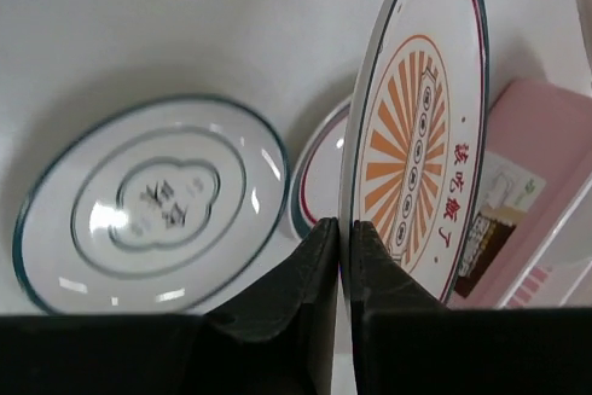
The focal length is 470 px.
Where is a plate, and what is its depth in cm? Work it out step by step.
Position in the image: (156, 209)
Edges: (23, 204), (283, 204)
Apparent span = 283 - 23 = 260 px
Real span ≈ 17.3 cm
Distance = focal length × real span / apparent span = 470 × 17.3 / 260 = 31.3 cm
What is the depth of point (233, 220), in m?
0.36
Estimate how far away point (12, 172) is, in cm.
24.3
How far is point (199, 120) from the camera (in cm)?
29.5
